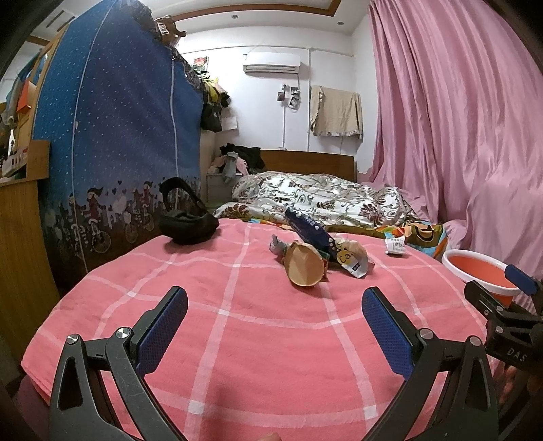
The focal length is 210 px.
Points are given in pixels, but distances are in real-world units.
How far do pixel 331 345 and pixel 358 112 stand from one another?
3.062 meters

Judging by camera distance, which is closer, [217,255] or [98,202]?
[217,255]

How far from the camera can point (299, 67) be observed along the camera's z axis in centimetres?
236.4

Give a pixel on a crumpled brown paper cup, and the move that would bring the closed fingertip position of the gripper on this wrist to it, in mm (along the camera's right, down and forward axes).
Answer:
[303, 268], offset (36, 9, 98)

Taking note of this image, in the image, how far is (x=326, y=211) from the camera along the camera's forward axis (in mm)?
1019

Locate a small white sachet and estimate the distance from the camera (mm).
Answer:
(395, 246), 326 mm

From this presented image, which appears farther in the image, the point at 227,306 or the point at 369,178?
the point at 369,178

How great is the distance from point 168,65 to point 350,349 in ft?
5.336

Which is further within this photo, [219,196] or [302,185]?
[219,196]

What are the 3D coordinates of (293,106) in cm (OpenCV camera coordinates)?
(30.2, -169.9, 253.7)

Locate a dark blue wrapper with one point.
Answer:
[307, 229]

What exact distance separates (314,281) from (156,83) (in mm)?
1333

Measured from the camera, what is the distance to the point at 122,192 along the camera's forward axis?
750mm

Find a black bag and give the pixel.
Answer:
(188,222)

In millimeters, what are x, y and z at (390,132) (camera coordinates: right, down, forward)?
(1085, -877, 1533)

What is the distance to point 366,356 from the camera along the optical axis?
130mm

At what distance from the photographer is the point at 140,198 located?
89.0 centimetres

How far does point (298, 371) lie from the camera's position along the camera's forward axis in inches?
4.79

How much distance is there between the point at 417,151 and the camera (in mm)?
1211

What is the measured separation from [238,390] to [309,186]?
145.0 cm

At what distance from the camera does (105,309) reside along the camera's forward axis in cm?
14.1

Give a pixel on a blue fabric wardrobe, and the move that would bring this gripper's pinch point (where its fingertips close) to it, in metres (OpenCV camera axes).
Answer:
(112, 152), offset (-0.680, -0.358, 0.518)

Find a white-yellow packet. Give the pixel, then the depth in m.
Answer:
(353, 259), 0.273 m
